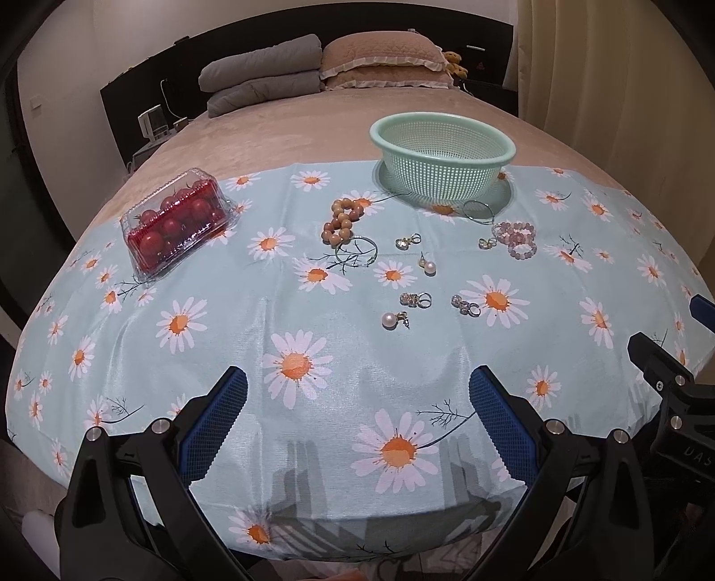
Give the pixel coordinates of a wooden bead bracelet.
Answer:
(342,221)

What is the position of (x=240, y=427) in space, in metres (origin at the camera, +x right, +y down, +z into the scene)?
(-0.088, 0.103, 0.177)

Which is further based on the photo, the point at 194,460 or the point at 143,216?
the point at 143,216

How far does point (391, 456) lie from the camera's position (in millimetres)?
163

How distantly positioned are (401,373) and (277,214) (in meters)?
0.251

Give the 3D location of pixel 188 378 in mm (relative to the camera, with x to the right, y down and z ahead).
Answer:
(-145, 75, 197)

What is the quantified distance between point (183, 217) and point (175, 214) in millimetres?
13

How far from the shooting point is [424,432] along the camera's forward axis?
17.2cm

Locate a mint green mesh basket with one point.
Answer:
[443, 161]

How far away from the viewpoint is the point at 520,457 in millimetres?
62

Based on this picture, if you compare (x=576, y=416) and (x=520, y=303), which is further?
(x=520, y=303)

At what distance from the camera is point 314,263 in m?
0.276

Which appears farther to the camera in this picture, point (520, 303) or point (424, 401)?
point (520, 303)

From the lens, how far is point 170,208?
282 millimetres

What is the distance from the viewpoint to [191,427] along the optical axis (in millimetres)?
66

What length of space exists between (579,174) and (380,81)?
1149 mm

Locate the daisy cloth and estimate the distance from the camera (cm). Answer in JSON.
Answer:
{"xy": [313, 349], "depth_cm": 21.2}

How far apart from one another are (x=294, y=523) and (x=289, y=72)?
154.3 centimetres

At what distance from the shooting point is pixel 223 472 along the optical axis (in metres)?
0.158

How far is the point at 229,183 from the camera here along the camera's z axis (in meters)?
0.417
